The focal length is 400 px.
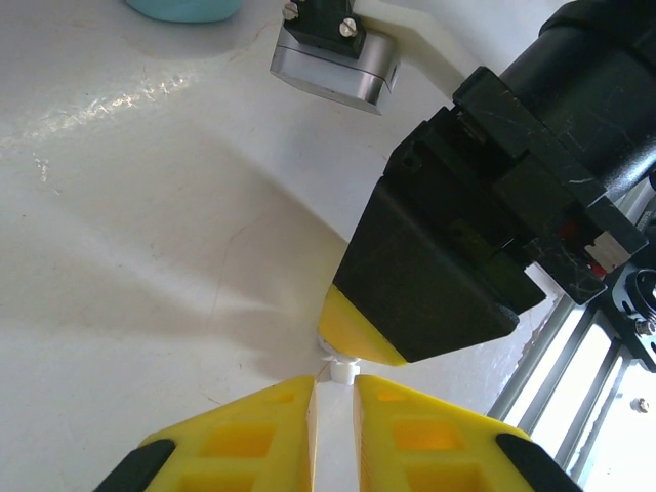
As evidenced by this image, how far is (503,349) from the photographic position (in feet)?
0.727

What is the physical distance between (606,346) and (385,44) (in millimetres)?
251

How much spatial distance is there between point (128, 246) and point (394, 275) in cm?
9.9

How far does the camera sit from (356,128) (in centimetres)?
21.7

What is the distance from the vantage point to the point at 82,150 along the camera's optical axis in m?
0.152

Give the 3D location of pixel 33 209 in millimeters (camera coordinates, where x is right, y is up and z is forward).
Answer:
(-103, 13, 139)

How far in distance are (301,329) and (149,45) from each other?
14.1 cm

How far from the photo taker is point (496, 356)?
21.8cm

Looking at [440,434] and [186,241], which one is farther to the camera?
[186,241]

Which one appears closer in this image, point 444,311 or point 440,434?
point 440,434

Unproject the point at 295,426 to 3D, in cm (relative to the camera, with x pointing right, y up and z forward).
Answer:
(-0.5, -3.0, 6.7)

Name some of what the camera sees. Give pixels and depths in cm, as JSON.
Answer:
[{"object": "rail", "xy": [574, 390], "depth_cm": 23.9}]

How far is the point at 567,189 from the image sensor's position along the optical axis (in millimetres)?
97

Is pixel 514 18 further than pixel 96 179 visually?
Yes

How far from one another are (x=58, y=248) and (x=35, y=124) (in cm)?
4.8

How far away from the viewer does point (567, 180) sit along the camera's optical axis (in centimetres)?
9.7

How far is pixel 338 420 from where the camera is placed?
168mm

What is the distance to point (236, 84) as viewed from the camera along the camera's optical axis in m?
0.191
